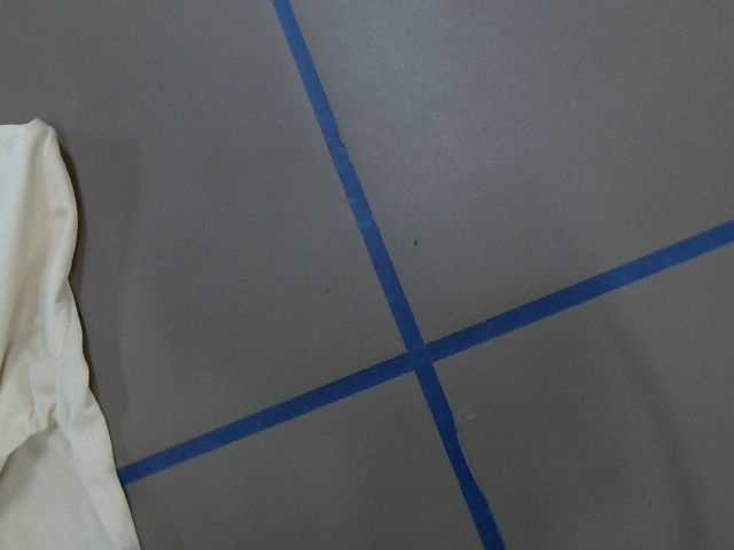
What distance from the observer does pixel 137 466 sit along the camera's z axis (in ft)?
0.962

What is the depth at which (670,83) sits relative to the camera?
0.911 feet

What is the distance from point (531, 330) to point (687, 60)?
16.6cm

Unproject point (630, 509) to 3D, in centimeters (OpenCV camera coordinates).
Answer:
(12.3, 11.1, 24.8)

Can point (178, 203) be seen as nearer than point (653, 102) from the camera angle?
No

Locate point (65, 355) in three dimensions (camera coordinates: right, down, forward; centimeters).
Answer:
(-16.9, 4.6, 29.5)

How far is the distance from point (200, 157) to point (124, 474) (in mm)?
187

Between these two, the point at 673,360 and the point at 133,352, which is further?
the point at 133,352

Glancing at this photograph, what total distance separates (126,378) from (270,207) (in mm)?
128

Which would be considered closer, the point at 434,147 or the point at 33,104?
the point at 434,147

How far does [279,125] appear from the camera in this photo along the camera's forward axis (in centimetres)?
31.4

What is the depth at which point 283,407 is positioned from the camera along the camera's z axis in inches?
11.22

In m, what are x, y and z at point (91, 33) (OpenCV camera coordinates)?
(-0.184, -0.159, 0.350)

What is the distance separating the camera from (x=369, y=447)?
0.273 meters

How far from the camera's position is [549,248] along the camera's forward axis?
274mm

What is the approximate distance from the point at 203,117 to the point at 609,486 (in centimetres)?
30.0

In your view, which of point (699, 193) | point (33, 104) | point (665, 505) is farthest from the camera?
point (33, 104)

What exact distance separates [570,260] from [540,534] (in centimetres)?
13.4

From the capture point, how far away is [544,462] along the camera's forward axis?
0.845ft

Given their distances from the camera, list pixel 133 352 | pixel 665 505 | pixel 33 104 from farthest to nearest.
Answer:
pixel 33 104 → pixel 133 352 → pixel 665 505

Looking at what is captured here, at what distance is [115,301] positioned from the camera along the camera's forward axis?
313 mm

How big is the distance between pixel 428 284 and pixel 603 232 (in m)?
0.093

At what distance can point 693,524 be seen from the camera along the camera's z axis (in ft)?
0.794
